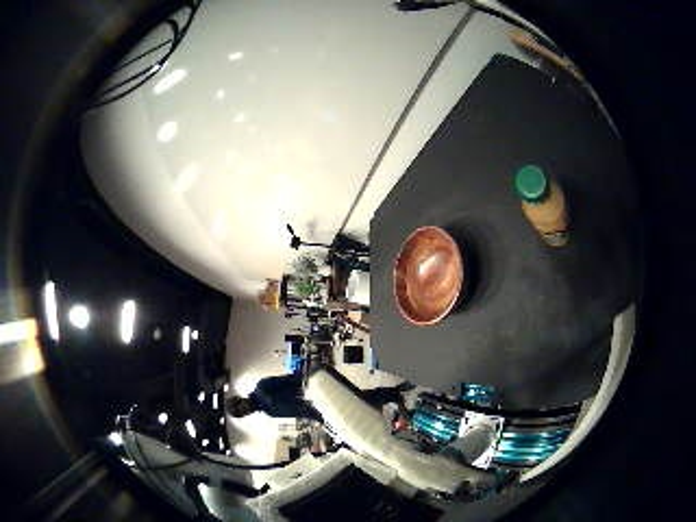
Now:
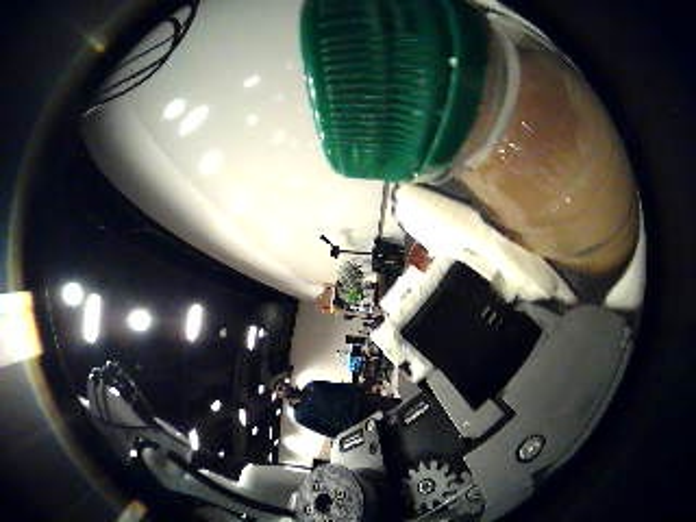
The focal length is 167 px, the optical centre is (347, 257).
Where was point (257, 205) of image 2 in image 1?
[223, 183]
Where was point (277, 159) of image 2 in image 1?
[269, 137]
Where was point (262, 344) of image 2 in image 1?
[195, 346]
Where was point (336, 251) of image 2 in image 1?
[296, 242]
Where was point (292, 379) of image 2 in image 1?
[231, 383]
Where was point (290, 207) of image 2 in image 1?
[260, 190]
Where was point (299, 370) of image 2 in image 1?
[236, 374]
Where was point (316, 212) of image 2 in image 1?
[287, 199]
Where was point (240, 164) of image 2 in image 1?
[224, 133]
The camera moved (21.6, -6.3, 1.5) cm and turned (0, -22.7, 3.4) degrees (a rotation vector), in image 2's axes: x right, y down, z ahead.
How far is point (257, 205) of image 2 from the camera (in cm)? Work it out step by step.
In image 1: (223, 183)
Lens distortion: too large to triangulate
Depth: about 108.8 cm
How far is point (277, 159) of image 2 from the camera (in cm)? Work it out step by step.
In image 1: (269, 137)
Lens distortion: too large to triangulate
Depth: about 70.5 cm
